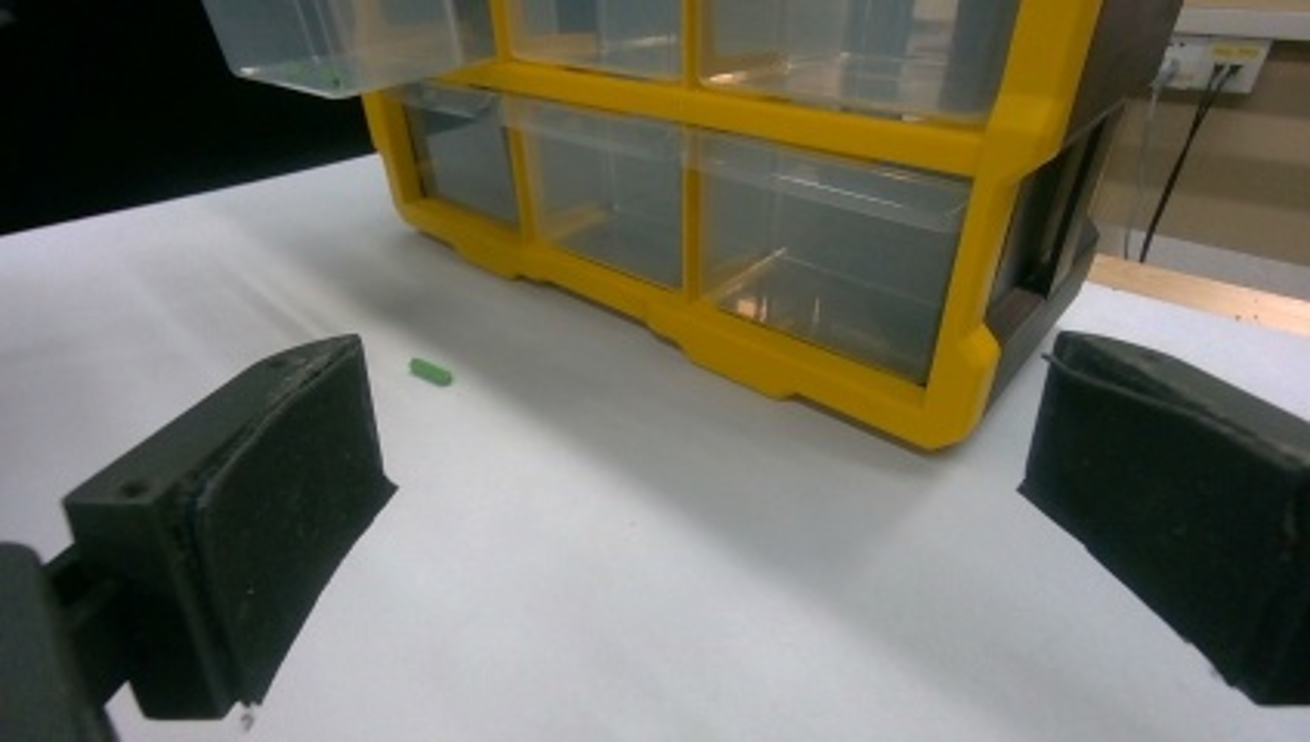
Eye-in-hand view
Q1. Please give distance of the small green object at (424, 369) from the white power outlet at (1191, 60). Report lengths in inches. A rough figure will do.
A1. Somewhere around 74 in.

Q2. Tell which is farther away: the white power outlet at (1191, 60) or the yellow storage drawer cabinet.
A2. The farther one is the white power outlet.

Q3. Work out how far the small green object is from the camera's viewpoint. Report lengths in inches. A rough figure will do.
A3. Looks like 13 in.

